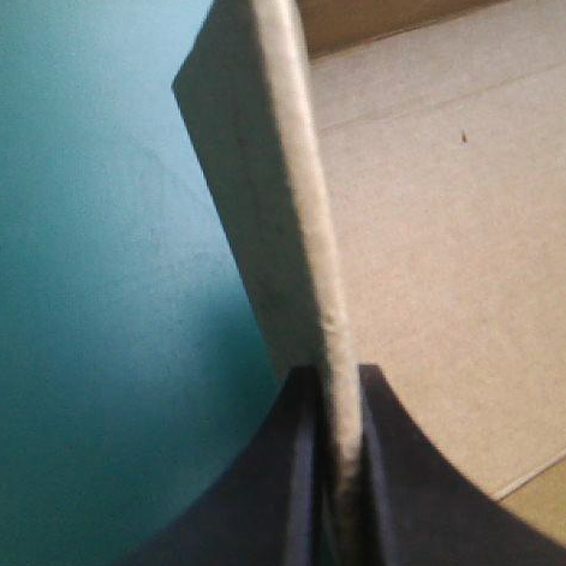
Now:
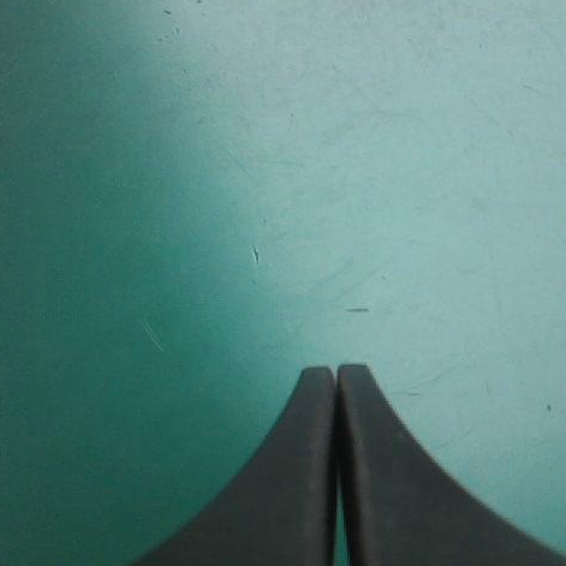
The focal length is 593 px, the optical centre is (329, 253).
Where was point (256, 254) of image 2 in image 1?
out of view
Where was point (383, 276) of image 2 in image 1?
out of view
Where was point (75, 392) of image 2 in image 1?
out of view
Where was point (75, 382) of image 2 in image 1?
out of view
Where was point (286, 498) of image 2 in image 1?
on the gripper
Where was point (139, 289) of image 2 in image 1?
out of view
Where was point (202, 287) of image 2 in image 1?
out of view
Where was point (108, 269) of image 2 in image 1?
out of view
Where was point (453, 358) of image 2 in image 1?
out of view
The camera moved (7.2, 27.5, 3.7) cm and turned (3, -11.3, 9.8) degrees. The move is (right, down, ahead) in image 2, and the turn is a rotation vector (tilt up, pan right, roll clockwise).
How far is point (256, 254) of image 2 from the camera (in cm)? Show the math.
Match in image 1: out of view, so can't triangulate
Estimated depth ≈ 25.8 cm
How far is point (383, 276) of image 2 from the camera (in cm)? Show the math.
Match in image 1: out of view, so can't triangulate
Estimated depth ≈ 25.4 cm
